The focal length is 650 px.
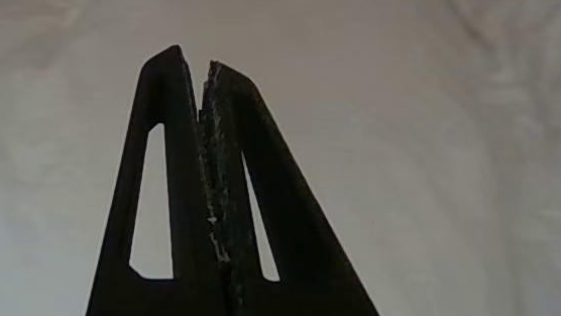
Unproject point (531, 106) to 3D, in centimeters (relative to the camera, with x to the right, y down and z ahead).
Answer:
(20.7, -4.5, 60.0)

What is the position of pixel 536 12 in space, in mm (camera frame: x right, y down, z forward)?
(229, -135, 644)

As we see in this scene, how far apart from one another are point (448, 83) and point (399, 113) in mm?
57

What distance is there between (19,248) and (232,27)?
0.250 meters

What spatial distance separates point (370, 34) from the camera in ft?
1.802

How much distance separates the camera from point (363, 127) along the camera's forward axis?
47.8 cm

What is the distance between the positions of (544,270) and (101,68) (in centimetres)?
35.9

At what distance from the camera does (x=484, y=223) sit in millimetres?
455

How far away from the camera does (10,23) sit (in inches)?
24.82

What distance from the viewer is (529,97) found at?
1.992 feet

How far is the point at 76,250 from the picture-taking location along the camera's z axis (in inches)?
16.08

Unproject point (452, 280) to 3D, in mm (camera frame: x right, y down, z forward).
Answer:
(101, 74, 430)

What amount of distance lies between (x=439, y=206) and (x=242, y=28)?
0.212 metres

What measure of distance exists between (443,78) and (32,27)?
392mm

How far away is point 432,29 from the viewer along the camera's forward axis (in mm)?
579

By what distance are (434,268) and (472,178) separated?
72 millimetres

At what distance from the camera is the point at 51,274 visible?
40.2 centimetres

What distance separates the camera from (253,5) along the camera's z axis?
0.566 meters
